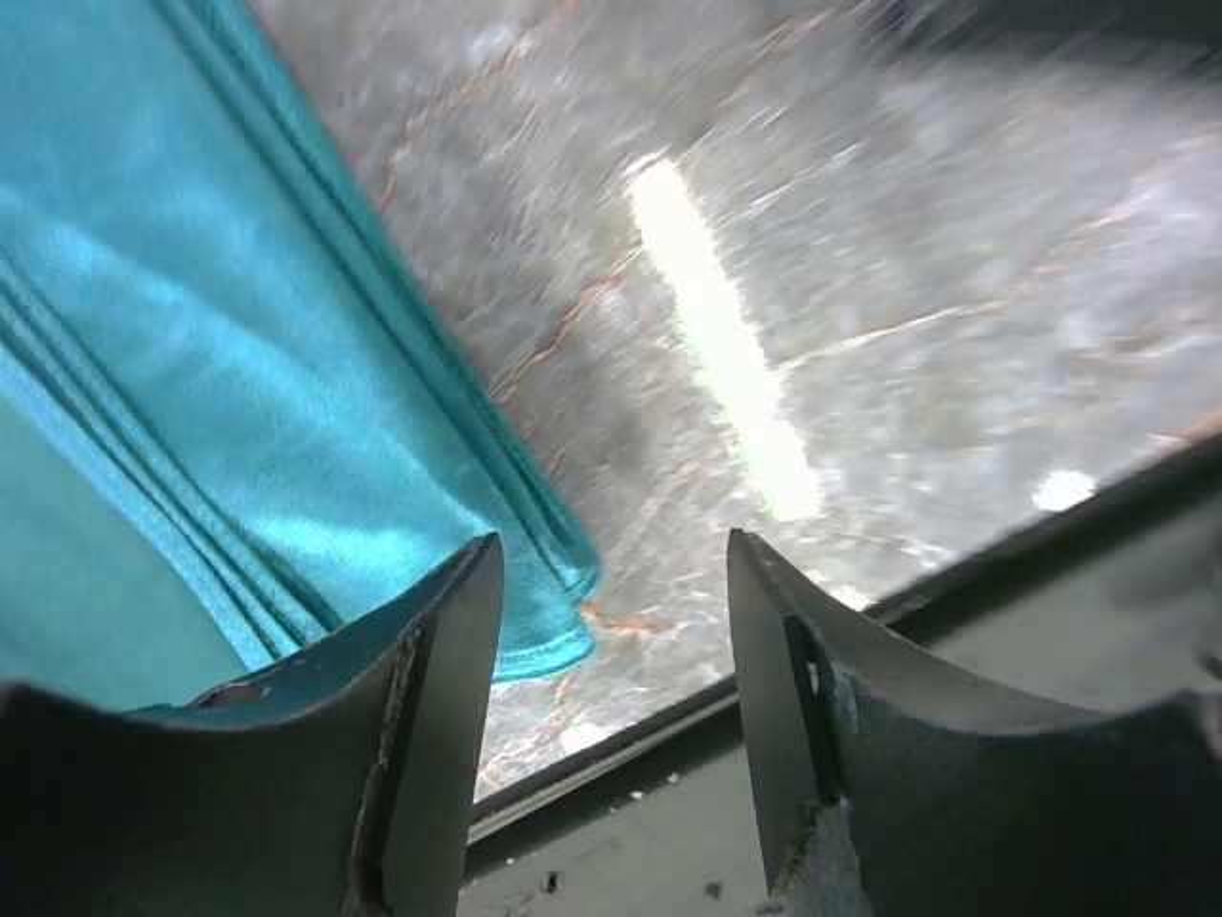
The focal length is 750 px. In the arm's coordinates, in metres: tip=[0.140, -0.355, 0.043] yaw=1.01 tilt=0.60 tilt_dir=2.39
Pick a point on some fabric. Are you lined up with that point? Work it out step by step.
Fabric: pixel (226, 354)
Spot straight below the gripper: (596, 491)
Error right in the image ≈ -0.079 m
Error up in the image ≈ 0.038 m
Image right, in the arm's axes = (cos(yaw), sin(yaw)) = (cos(1.01), sin(1.01)) = (0.532, 0.847)
Image up, in the arm's axes = (-sin(yaw), cos(yaw)) = (-0.847, 0.532)
Move = error right × image right + error up × image up = -0.079 × (0.532, 0.847) + 0.038 × (-0.847, 0.532) = (-0.074, -0.047) m
New position = tip + move = (0.140, -0.355) + (-0.074, -0.047) = (0.066, -0.402) m
Distance to move = √((-0.074)² + (-0.047)²) = 0.088 m
Lined up (within 0.02 m)? 0.088 ≥ 0.02, so no
